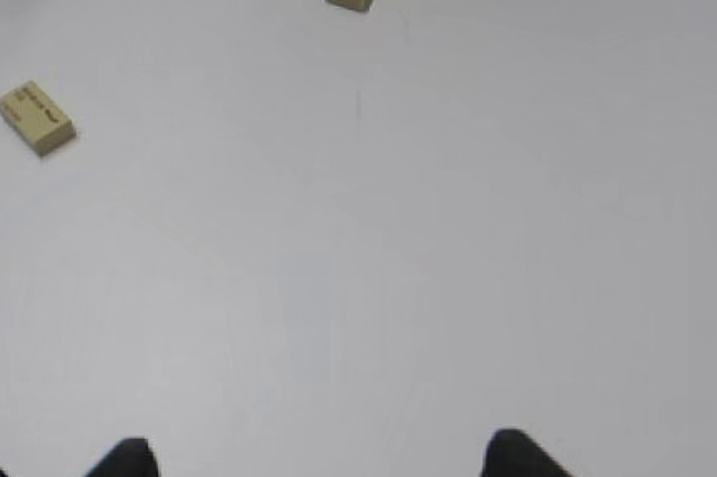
I'm curious how wide the eraser at pixel [32, 113] is.
2 centimeters
Work out how long the eraser at pixel [32, 113] is.
1. 3 centimeters
2. 9 centimeters
3. 5 centimeters
4. 2 centimeters
1
